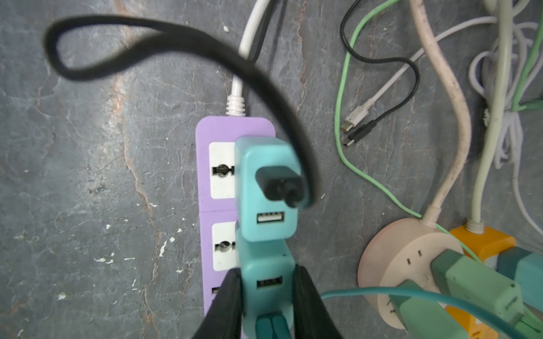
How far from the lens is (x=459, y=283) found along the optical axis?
0.504 feet

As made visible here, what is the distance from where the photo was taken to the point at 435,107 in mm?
177

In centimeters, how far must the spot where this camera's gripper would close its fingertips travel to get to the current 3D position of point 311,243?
9.8

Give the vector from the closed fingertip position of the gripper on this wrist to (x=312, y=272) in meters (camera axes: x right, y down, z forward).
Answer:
(0.048, 0.046, 0.093)

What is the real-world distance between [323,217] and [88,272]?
0.194 meters

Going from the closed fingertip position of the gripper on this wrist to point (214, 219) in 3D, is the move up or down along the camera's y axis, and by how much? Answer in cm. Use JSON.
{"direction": "up", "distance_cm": 1.9}

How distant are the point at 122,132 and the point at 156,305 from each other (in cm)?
13.6

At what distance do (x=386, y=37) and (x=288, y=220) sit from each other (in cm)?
16.4

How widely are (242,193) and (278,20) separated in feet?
0.402

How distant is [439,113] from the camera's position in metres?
0.179

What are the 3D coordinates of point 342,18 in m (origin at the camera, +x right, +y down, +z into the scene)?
(0.059, -0.106, 0.143)

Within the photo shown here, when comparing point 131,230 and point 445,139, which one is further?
point 445,139

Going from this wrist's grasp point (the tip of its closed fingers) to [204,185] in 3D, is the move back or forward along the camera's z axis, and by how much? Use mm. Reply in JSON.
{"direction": "forward", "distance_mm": 23}

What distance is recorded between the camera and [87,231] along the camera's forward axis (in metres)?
0.137

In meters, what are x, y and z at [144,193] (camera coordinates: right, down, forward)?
(-0.089, 0.018, 0.140)

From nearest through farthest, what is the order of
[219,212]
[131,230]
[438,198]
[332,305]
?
[219,212], [131,230], [438,198], [332,305]

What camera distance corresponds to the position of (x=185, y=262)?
0.158 metres

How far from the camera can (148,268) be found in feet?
0.500

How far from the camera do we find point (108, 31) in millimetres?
116

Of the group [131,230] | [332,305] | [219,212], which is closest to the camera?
[219,212]

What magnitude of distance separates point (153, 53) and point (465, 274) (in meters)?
0.282

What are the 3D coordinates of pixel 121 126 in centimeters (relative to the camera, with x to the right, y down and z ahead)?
(-9.7, -2.6, 12.8)

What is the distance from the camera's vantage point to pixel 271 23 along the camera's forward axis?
5.26 inches

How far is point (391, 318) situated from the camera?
18.2cm

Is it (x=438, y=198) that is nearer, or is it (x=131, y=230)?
(x=131, y=230)

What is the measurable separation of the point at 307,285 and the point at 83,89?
0.164m

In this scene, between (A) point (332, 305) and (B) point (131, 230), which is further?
(A) point (332, 305)
